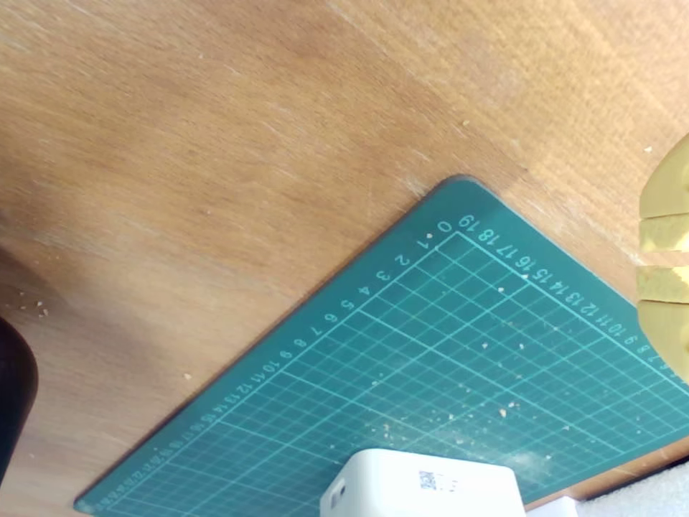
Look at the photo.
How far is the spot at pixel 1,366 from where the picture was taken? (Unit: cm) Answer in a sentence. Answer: The z-distance from the camera to the spot at pixel 1,366 is 23.2 centimeters.
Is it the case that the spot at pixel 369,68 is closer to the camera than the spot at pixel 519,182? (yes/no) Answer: Yes
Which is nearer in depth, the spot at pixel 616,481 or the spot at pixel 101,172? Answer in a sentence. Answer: Of the spot at pixel 616,481 and the spot at pixel 101,172, the one in front from the camera's view is the spot at pixel 101,172.
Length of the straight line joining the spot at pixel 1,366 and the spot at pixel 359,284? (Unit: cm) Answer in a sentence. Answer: The segment joining the spot at pixel 1,366 and the spot at pixel 359,284 has a length of 16.8 centimeters.
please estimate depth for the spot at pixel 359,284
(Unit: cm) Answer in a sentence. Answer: From the lens, the spot at pixel 359,284 is about 27.7 centimeters away.
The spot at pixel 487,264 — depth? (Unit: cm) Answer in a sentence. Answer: Relative to the camera, the spot at pixel 487,264 sits at a depth of 26.8 centimeters.
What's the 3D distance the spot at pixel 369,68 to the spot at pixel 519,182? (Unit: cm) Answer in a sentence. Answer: The 3D distance between the spot at pixel 369,68 and the spot at pixel 519,182 comes to 8.7 centimeters.
